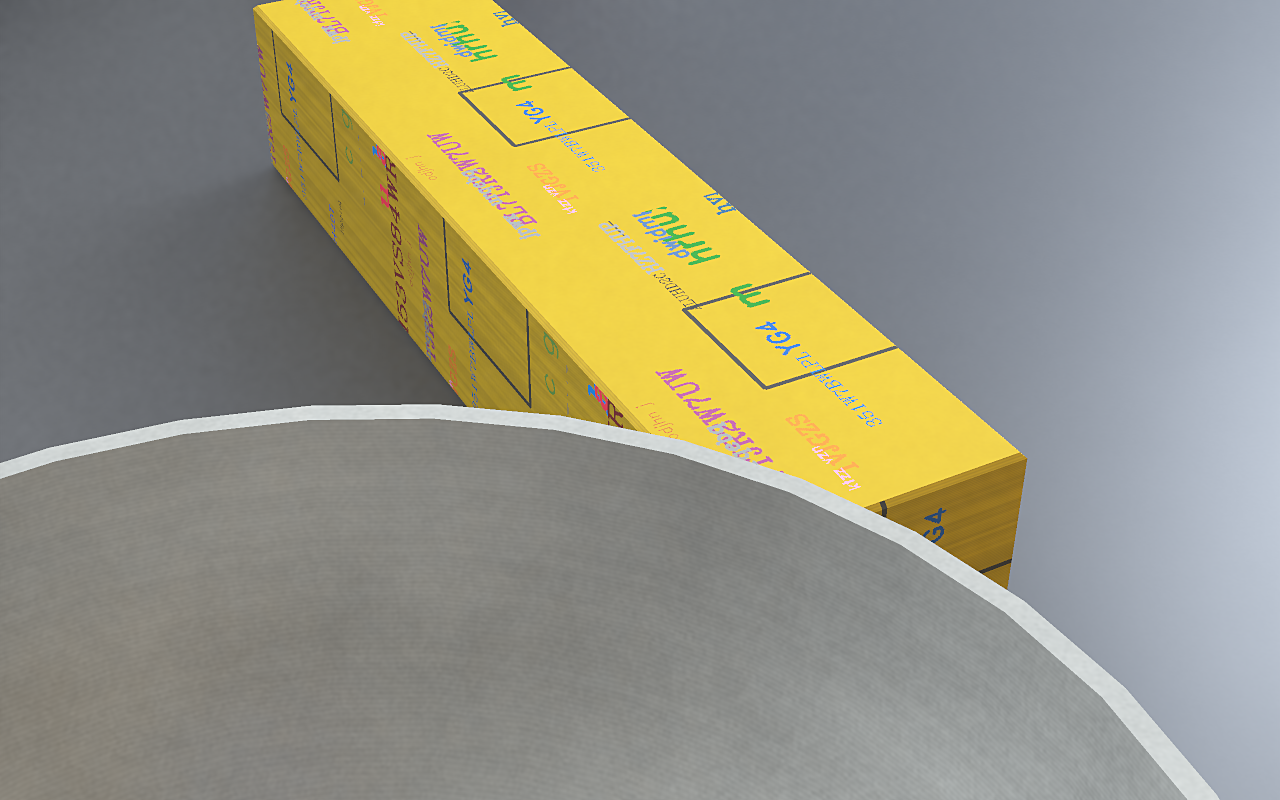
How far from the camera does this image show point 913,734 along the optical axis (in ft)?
0.71

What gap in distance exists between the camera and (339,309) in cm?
36.3

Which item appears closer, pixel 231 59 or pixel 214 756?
pixel 214 756

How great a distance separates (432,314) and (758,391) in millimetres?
83

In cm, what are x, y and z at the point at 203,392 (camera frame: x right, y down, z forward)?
(-7.8, -0.1, 34.1)

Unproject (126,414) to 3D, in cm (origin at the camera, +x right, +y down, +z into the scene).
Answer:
(-9.0, 0.3, 33.5)

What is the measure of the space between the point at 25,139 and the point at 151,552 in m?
0.21

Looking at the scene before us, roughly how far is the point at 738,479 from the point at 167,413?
5.77 inches

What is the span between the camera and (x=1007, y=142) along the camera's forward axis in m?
0.42

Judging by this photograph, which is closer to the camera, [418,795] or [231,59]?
[418,795]

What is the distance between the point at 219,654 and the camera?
23.9cm

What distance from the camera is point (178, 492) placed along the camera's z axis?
0.763 ft

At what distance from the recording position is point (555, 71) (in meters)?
0.36

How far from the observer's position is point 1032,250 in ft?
1.25

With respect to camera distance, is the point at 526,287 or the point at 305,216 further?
the point at 305,216

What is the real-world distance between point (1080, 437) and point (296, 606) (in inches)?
5.97

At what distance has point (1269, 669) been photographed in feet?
0.93

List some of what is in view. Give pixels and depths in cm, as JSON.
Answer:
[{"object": "box", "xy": [602, 266], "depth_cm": 30.6}]
